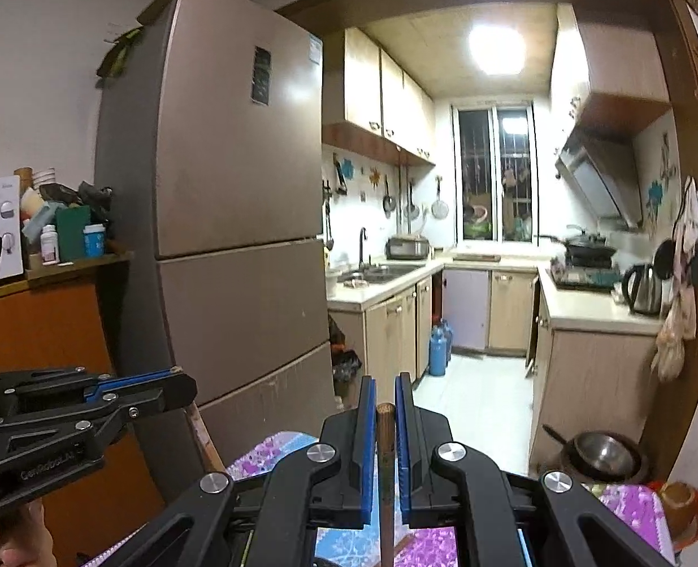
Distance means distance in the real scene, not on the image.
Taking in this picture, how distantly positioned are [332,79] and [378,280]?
116.7 centimetres

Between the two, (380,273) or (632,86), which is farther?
(380,273)

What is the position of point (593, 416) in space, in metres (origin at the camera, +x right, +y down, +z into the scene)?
(0.994, 0.550, 1.094)

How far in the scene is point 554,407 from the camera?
3.860 feet

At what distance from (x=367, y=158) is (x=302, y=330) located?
2.013 m

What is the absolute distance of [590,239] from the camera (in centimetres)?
155.9

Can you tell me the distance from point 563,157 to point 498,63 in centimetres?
83.6

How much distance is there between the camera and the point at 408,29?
1.652 meters

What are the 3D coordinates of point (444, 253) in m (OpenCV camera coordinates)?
(0.849, -0.270, 3.026)

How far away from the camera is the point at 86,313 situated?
0.693 meters

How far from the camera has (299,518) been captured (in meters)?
0.061

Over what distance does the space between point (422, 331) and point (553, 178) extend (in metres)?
1.835

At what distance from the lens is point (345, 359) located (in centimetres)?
157.7

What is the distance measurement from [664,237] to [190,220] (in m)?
1.721

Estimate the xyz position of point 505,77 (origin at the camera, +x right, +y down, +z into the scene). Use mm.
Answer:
(1204, -1667, 2227)

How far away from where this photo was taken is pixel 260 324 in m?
0.886

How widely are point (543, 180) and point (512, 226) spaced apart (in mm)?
535

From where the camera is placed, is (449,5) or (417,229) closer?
(449,5)

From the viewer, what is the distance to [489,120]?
111.02 inches

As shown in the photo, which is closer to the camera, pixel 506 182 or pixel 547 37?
pixel 547 37

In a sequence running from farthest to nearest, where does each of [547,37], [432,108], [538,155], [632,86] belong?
[432,108] > [538,155] > [547,37] > [632,86]

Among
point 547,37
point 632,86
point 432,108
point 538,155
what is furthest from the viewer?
point 432,108

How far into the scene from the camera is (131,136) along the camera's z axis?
0.698m
